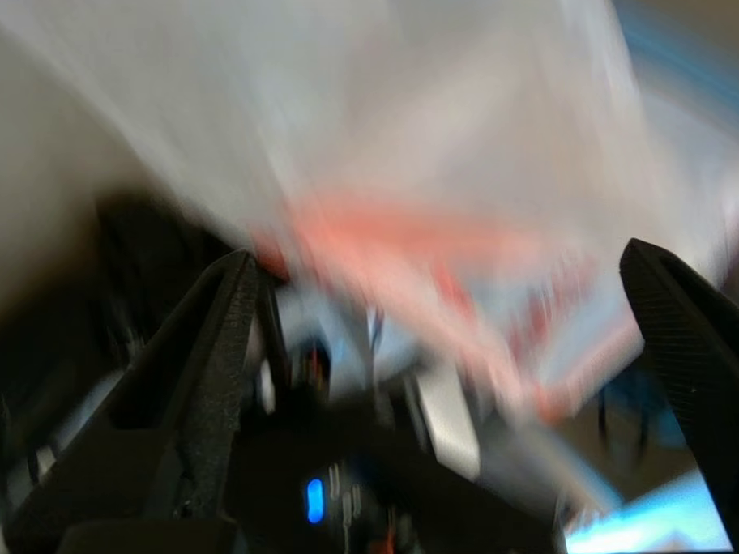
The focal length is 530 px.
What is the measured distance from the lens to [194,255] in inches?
23.01

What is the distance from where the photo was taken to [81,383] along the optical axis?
1.623ft

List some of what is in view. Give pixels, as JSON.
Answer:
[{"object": "blurred bag", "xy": [445, 152]}]

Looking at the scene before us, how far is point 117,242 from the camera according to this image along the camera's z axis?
0.597m

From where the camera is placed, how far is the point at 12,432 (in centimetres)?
50.3

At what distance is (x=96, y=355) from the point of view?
1.643 feet

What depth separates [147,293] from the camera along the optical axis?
530mm
